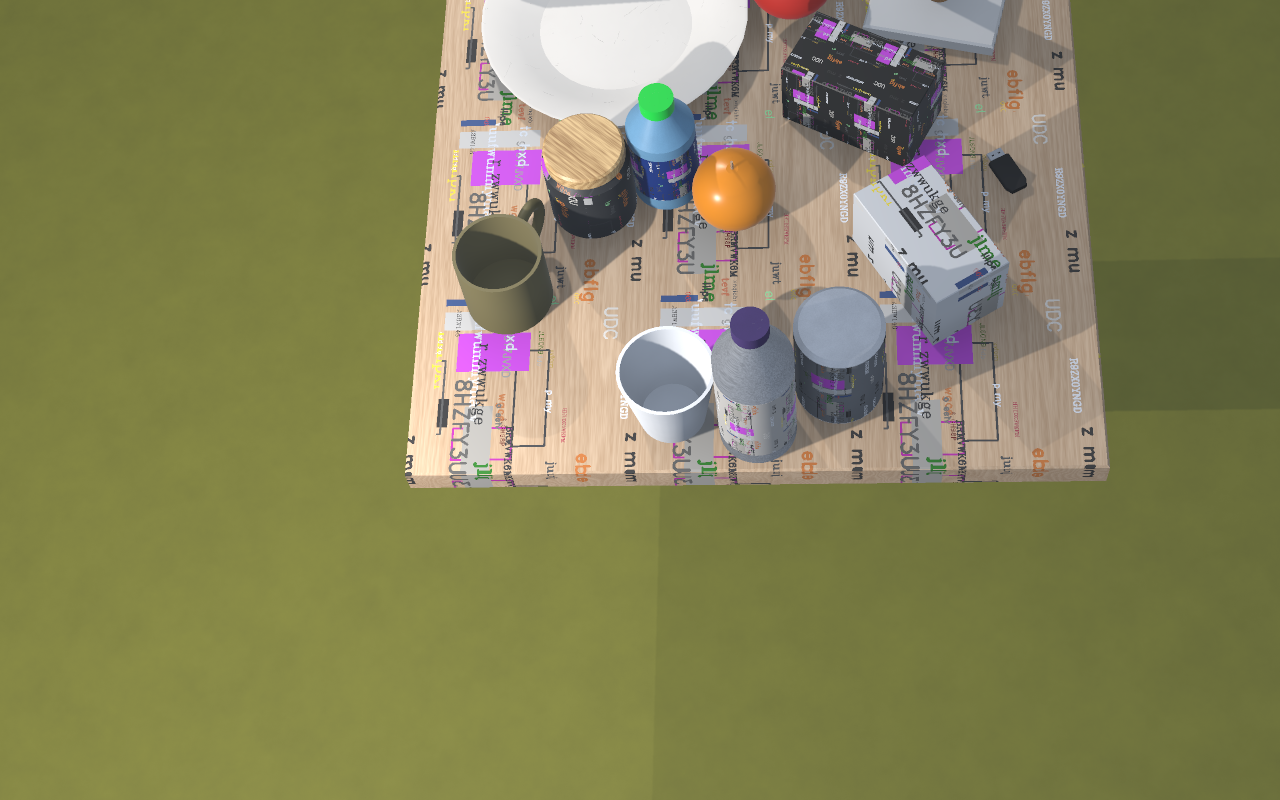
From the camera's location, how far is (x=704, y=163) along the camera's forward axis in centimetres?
170.3

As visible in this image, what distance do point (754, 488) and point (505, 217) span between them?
2.741 feet

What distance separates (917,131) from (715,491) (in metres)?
0.800

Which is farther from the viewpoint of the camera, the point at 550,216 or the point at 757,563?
the point at 757,563

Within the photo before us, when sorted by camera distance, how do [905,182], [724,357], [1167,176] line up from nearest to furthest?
[724,357] < [905,182] < [1167,176]

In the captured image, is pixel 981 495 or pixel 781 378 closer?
pixel 781 378

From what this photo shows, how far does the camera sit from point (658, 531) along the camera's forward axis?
94.92 inches

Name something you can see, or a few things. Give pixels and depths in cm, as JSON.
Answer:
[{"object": "cup", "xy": [667, 381], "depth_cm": 166.7}, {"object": "can", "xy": [839, 354], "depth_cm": 155.0}]

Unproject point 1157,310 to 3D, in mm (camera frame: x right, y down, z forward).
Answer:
(655, -113, 2484)

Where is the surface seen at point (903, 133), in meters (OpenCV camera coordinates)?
(0.229, -0.231, 1.704)

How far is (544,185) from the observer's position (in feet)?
5.824

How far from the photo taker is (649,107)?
1646 mm

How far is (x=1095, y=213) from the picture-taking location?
255.4cm

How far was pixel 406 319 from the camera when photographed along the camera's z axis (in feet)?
8.450

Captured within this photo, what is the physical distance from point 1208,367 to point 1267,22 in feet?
1.769

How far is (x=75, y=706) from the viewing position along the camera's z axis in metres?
2.377

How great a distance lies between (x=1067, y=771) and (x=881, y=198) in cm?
88.0

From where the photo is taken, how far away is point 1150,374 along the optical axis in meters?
2.446
